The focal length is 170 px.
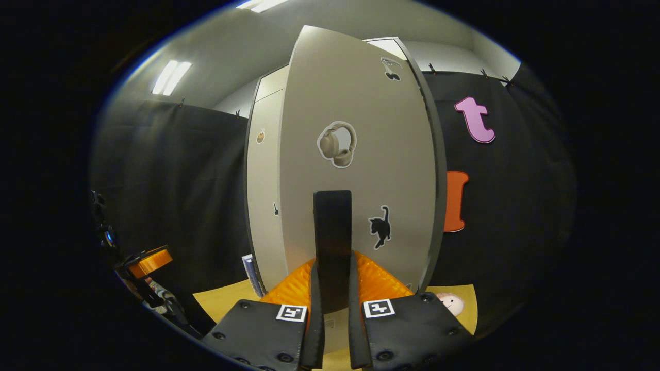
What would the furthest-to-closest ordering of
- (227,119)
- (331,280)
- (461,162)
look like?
(227,119) > (461,162) > (331,280)

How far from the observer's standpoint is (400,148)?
0.462 feet

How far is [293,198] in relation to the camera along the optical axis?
0.436 feet

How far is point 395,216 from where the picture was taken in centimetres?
14.4

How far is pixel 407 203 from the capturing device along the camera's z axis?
0.14 metres

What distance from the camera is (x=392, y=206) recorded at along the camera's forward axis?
0.470 ft

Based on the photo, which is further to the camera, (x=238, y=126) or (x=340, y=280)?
(x=238, y=126)

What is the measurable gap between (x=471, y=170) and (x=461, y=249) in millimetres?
237

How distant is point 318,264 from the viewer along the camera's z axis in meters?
0.12

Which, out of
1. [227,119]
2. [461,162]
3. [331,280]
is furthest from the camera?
[227,119]

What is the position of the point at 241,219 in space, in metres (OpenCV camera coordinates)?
(-0.603, 0.225, 0.972)

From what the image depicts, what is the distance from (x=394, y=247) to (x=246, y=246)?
1115mm

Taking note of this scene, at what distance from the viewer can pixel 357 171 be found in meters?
0.14

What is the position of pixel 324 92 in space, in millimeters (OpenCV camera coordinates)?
(-7, -107, 135)

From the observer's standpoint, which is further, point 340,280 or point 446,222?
point 446,222

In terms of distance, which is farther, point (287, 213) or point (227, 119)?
point (227, 119)

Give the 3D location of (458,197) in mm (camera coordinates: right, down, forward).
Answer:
(321, 23, 327)

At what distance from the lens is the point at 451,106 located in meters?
0.31

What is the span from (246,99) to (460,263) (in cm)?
273.1

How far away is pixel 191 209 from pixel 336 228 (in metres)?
0.95

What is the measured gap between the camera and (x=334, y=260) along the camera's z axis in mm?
117

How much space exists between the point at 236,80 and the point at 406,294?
3247 millimetres

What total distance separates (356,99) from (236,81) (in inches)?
122.15
